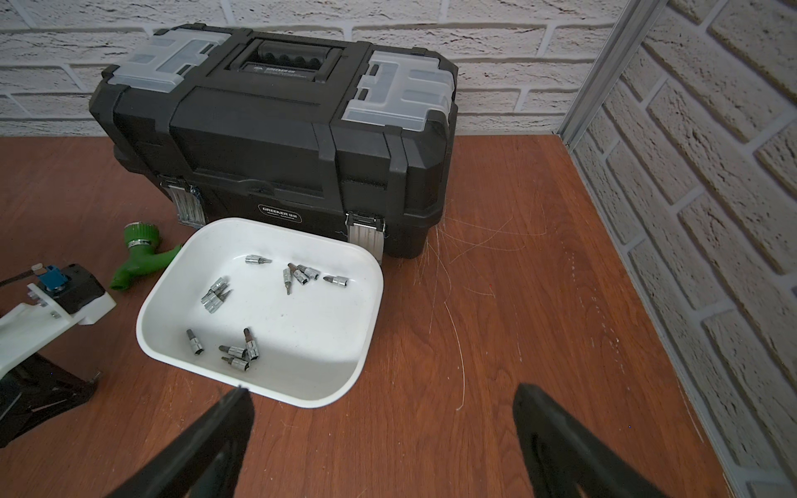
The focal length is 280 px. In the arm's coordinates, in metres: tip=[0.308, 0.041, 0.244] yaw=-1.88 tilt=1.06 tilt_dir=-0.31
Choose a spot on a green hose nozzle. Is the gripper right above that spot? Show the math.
Green hose nozzle: pixel (143, 254)
Where the gripper would land: (386, 432)
Offset right in the picture ≈ -0.326 m
Offset up in the picture ≈ 0.185 m
Picture right, in the arm's axes = (cos(yaw), sin(yaw)) = (cos(-1.88), sin(-1.88)) = (-0.304, -0.953)
Picture up, in the arm's axes = (-sin(yaw), cos(yaw)) = (0.953, -0.304)
Move = offset right · picture right + offset up · picture up = -0.326 · (-0.304, -0.953) + 0.185 · (0.953, -0.304) = (0.275, 0.254) m
New position = tip + move = (0.308, 0.041) + (0.275, 0.254) = (0.583, 0.295) m
Distance to move = √(0.275² + 0.254²) = 0.374 m
Lined up (within 0.02 m)? 0.374 ≥ 0.02, so no
